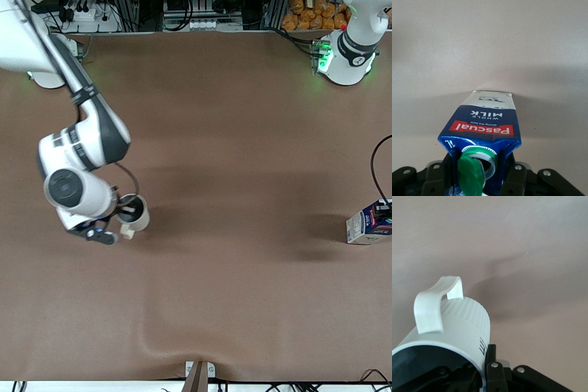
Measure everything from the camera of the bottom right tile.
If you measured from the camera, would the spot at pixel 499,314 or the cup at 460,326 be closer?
The cup at 460,326, it seems.
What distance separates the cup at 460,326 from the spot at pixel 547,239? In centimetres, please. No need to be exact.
About 19 cm apart.
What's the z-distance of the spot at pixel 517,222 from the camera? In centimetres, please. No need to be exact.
That's 23 cm.
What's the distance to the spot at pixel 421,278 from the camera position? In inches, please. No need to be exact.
10 in.
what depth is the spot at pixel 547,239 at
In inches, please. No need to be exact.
9 in or so.
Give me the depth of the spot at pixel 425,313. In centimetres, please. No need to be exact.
Somewhere near 11 cm.
